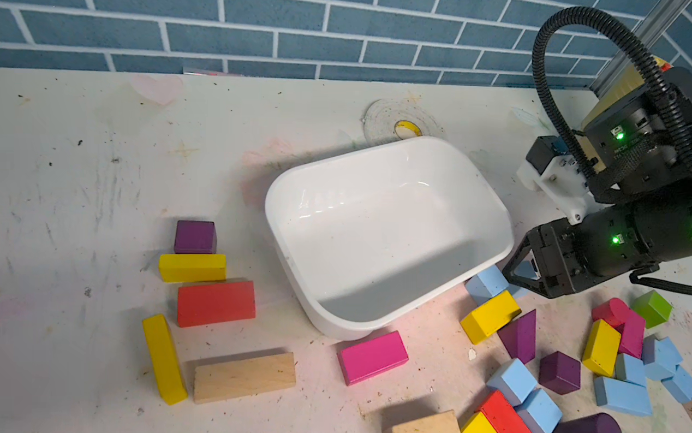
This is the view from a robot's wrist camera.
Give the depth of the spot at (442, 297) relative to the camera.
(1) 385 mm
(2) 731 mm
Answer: 1
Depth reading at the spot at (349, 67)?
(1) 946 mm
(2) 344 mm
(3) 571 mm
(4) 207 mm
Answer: 3
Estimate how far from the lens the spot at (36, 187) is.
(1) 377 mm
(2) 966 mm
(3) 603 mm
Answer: 1
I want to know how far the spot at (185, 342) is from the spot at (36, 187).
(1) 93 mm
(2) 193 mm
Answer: 2
